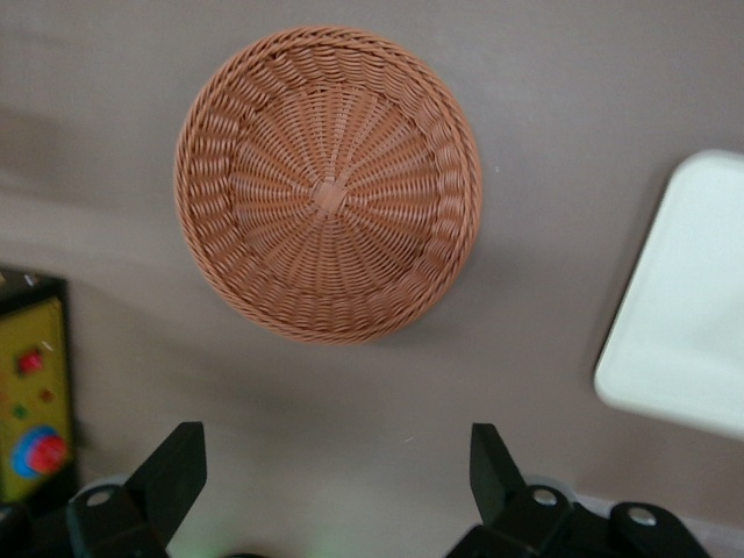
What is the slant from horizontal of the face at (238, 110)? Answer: 53°
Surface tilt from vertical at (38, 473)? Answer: 2°
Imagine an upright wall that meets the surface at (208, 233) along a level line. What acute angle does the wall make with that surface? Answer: 25°
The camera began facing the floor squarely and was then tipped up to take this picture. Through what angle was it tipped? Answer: 17°
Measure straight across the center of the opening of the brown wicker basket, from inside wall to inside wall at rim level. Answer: 274 mm
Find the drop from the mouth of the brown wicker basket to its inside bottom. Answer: 47 mm
